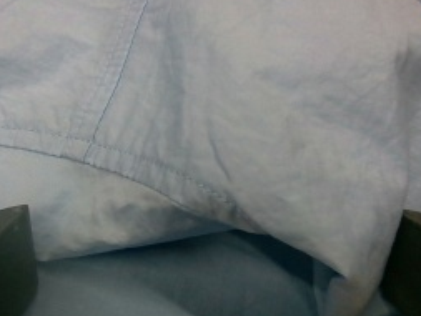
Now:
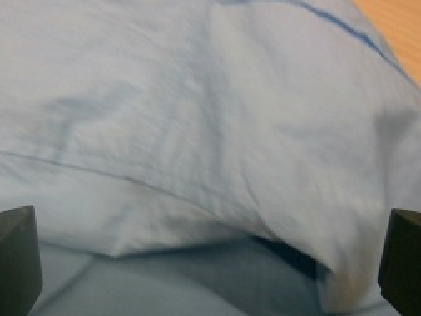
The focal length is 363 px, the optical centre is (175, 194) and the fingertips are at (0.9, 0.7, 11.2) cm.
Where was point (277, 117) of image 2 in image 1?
[257, 59]
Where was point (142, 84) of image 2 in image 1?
[89, 37]
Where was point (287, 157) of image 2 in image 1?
[272, 113]
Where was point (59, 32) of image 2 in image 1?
out of view
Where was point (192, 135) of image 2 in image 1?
[147, 95]
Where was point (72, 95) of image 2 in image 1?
out of view
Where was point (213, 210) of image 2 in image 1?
[172, 193]
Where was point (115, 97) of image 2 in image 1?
[54, 54]
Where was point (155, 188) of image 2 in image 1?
[99, 168]
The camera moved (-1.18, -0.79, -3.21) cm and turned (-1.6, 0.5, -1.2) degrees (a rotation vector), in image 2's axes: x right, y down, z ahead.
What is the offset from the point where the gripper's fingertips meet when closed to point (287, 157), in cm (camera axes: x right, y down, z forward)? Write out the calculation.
Match in image 1: (272, 113)
Lens distortion: small
Without the rotation = (272, 113) rotated by (1.6, -0.5, 1.2) degrees = (271, 105)
Shift in y = 105 - 157 = -52 px
Pixels from centre = 105 - 194 = -89 px
Depth = (focal length · move down - pixels from centre · move ahead) / shift = (363 · (-0.79) - (-89) · (-3.21)) / (-52) = (-286.77 - 285.69) / (-52) = -572.46 / (-52) = 11.0 cm
Right of the camera = (x - centre x) · depth / focal length = (287 - 175) · 11.0 / 363 = 3.4 cm
Down from the camera = (y - centre y) · depth / focal length = (157 - 194) · 11.0 / 363 = -1.1 cm
Offset = (right, down, depth) - fingertips = (3.4, -1.1, 11.0) - (0.9, 0.7, 11.2) = (2.5, -1.8, -0.2) cm
Between the fingers? maybe
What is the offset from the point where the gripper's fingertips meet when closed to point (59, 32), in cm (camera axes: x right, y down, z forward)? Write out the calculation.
Match in image 1: out of view, so can't triangulate
Estimated depth ≈ 15.8 cm
Right of the camera = (x - centre x) · depth / focal length = (59 - 175) · 15.8 / 363 = -5.0 cm
Down from the camera = (y - centre y) · depth / focal length = (32 - 194) · 15.8 / 363 = -7.1 cm
Offset = (right, down, depth) - fingertips = (-5.0, -7.1, 15.8) - (0.9, 0.7, 11.2) = (-5.9, -7.8, 4.6) cm
Between the fingers? no
